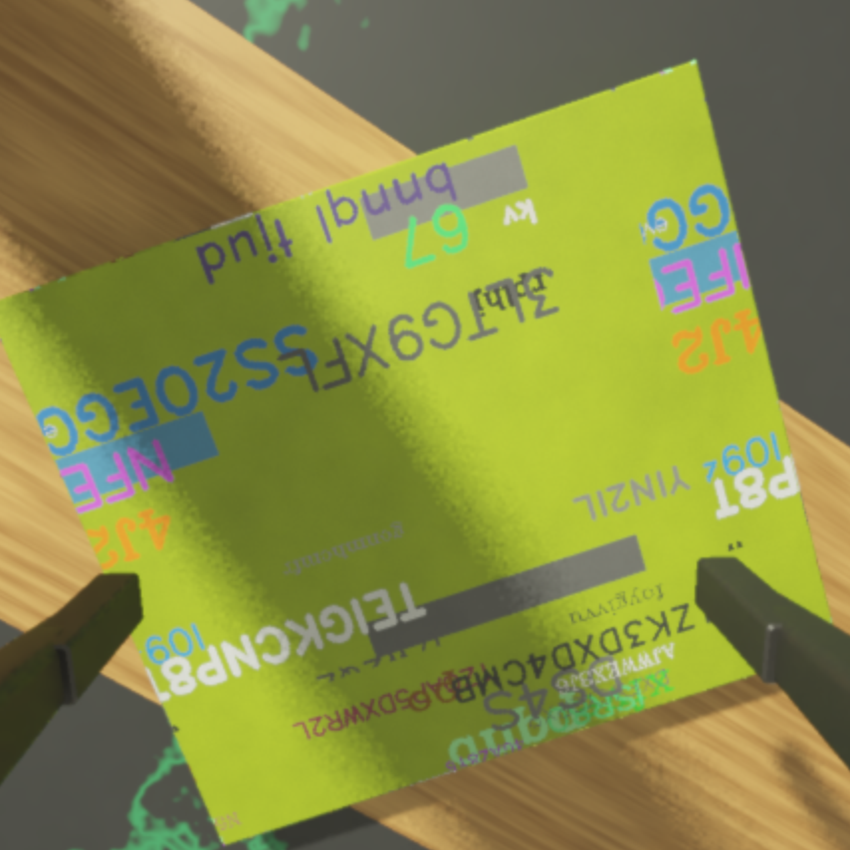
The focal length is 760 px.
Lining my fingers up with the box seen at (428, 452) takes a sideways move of 3 mm to the right.
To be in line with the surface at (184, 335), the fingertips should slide 70 mm to the left.
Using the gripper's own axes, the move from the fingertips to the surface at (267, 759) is 51 mm to the left, 97 mm down and 88 mm forward.
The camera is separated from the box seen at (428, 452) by 235 mm.
